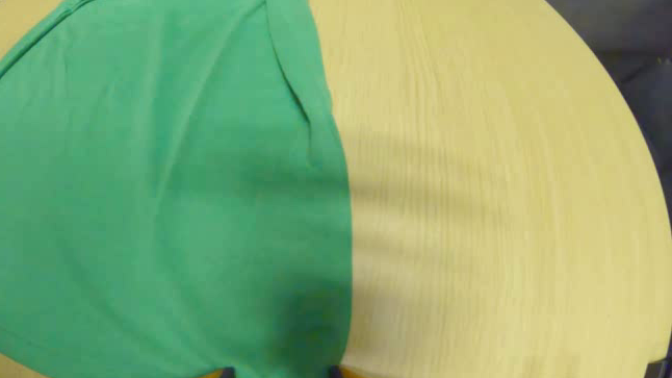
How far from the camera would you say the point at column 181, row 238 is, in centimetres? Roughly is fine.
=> approx. 14 centimetres
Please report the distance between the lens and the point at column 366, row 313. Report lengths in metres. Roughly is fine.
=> approx. 0.14 metres
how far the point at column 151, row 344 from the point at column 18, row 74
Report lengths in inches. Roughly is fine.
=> approx. 12 inches
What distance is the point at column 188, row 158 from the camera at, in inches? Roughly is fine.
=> approx. 6 inches
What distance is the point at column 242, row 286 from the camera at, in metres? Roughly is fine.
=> approx. 0.14 metres
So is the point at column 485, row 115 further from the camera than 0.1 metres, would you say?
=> yes
